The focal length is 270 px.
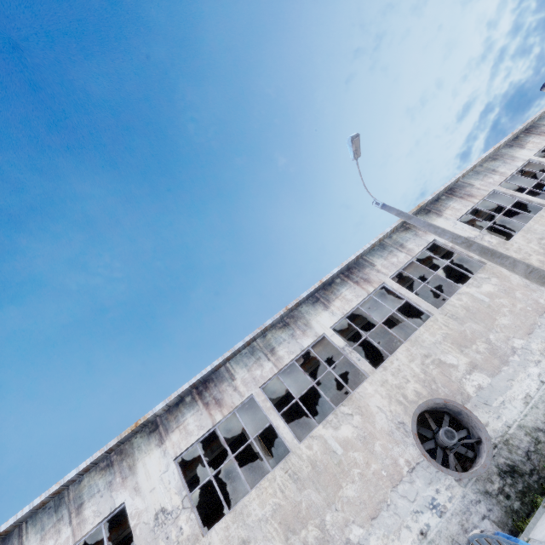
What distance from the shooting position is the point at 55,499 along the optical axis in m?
10.3

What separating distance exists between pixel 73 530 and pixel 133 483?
224cm

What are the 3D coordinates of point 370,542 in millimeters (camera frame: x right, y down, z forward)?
(2846, 7866, 7953)

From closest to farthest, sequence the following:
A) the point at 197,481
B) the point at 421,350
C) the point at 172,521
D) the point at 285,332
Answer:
the point at 172,521 → the point at 421,350 → the point at 285,332 → the point at 197,481

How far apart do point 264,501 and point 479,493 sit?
657 cm

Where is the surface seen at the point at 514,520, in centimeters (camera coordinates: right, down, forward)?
(661, 677, 743)

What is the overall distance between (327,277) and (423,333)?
4.92m

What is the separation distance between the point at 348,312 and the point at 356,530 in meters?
7.68

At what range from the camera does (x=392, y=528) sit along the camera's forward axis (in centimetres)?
804

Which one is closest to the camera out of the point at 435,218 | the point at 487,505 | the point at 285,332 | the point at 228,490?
the point at 487,505

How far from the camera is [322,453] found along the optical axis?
9555mm

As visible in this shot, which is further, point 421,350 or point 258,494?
point 421,350

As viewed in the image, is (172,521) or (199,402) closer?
(172,521)

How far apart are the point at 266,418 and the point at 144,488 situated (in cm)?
1128

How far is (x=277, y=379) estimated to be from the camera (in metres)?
17.2

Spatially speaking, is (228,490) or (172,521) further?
(228,490)

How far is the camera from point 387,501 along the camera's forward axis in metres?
8.44

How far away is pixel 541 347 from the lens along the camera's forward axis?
10328 mm

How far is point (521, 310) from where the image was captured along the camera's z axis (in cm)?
1138

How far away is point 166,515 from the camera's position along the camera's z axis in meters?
9.30

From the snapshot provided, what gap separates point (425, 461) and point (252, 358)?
23.6 feet

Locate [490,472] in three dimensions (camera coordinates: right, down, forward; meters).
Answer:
(6.71, 6.15, 8.40)

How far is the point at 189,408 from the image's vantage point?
11.5 m
